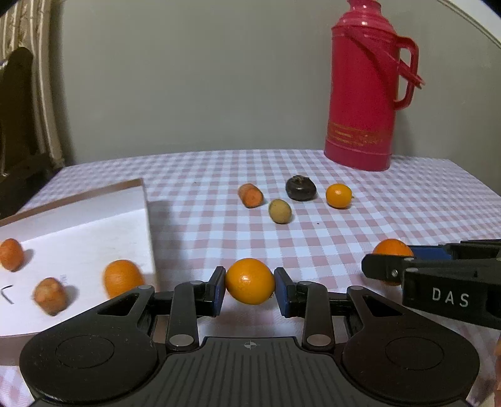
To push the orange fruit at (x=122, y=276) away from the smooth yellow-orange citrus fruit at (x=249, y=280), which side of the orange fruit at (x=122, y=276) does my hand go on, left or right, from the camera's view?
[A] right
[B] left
[A]
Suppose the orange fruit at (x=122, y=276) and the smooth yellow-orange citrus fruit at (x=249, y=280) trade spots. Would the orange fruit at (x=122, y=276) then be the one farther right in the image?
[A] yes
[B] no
[A]
